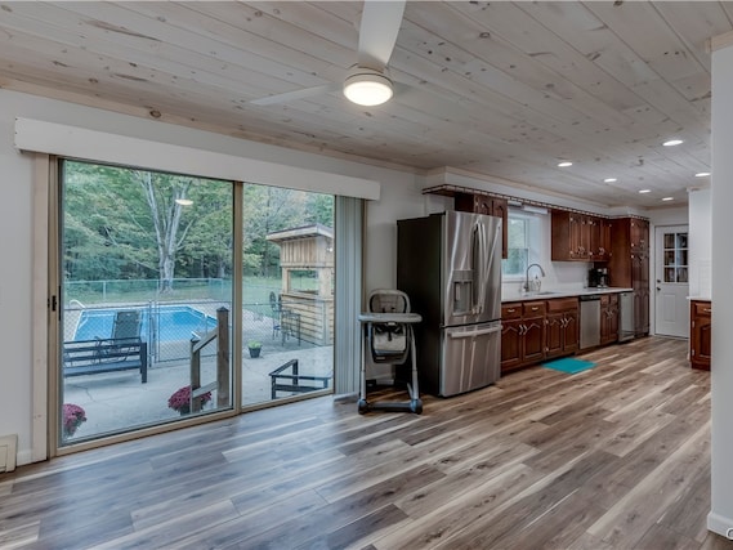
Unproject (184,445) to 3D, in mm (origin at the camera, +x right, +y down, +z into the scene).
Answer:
(-1323, 1238, 2916)

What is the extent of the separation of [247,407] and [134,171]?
2.15 m

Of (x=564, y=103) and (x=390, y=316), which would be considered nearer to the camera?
(x=564, y=103)

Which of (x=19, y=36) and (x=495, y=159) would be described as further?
(x=495, y=159)

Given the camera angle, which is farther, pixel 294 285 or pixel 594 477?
pixel 294 285

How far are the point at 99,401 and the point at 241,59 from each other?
2616 millimetres

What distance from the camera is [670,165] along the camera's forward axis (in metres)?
4.47

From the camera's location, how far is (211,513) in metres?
2.12

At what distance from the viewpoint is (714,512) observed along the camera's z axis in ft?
6.45

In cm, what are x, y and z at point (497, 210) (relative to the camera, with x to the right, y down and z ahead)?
(167, -82, 510)

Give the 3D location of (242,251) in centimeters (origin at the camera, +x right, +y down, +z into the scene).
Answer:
(-108, -20, 351)

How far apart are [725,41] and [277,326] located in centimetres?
352

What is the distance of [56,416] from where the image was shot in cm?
272

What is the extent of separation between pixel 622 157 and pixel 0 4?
4.90m

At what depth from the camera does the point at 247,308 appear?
356cm

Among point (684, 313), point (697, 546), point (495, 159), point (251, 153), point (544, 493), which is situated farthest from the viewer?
point (684, 313)

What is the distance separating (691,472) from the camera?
254 centimetres

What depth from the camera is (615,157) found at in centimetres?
415

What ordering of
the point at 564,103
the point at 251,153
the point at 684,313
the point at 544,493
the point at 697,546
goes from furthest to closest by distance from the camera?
1. the point at 684,313
2. the point at 251,153
3. the point at 564,103
4. the point at 544,493
5. the point at 697,546

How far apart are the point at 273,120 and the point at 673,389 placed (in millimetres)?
4750

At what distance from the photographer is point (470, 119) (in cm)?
309

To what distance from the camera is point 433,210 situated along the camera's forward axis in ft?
15.9

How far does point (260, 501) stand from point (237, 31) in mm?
2478
